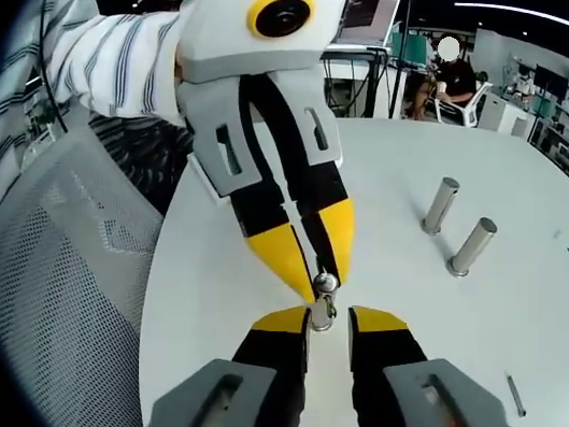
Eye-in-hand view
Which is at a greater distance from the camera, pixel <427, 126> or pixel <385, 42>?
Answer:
pixel <427, 126>
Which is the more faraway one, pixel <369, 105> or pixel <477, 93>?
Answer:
pixel <477, 93>
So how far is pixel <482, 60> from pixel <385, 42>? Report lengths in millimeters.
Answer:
5576
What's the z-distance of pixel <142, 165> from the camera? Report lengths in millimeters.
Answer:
580
